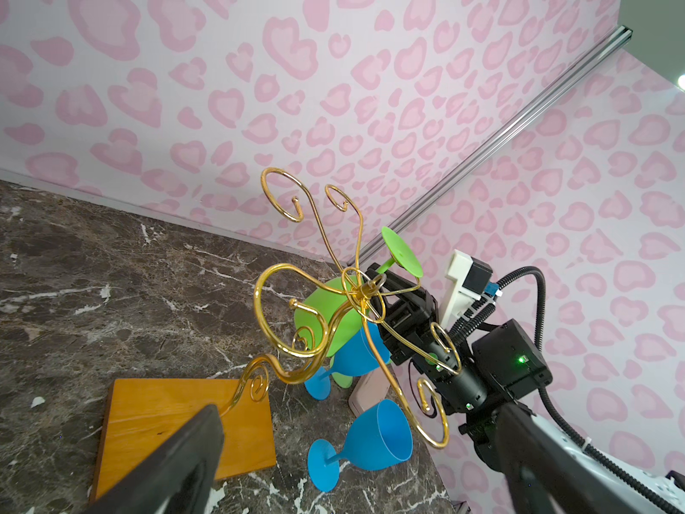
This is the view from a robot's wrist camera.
Give the range difference of point (574, 115) relative to point (44, 261). Give it in millimetres. No need to be exact. Digits only.
Answer: 340
Give the range difference of point (197, 110) relative to point (102, 358). Give it in millimetres. No need to be exact. Digits only.
Answer: 99
Give the range difference of point (196, 277) relative to point (451, 393). Give it in millimetres. No need to be exact. Digits only.
Answer: 193
Can you tell if point (543, 146) is more than 1000 mm away from the camera? Yes or no?
Answer: No
